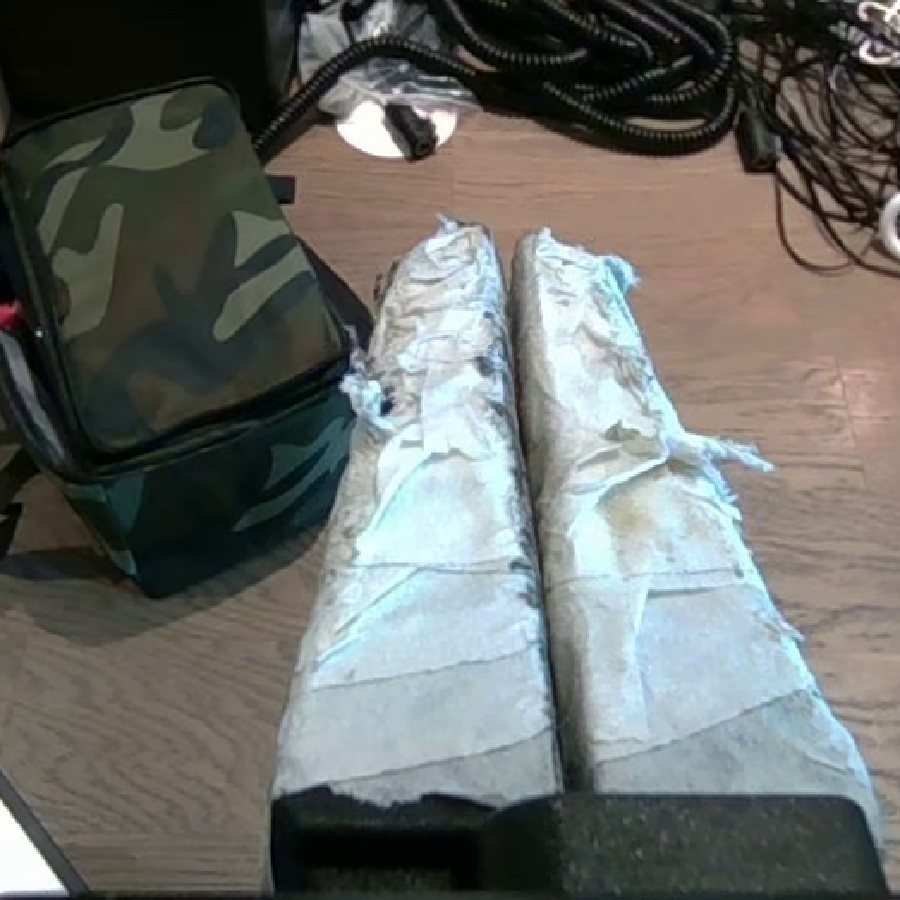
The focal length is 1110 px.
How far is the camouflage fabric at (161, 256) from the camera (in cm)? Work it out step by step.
Physical span ≈ 16.8 cm
Opposite edges: (46, 305), (277, 208)
Apparent span = √((277 − 46)² + (305 − 208)²) = 251 px
Depth = focal length × physical span / apparent span = 1110 × 16.8 / 251 = 74.3 cm
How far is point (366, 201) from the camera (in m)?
1.03
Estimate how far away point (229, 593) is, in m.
0.80
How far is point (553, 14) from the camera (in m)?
1.09
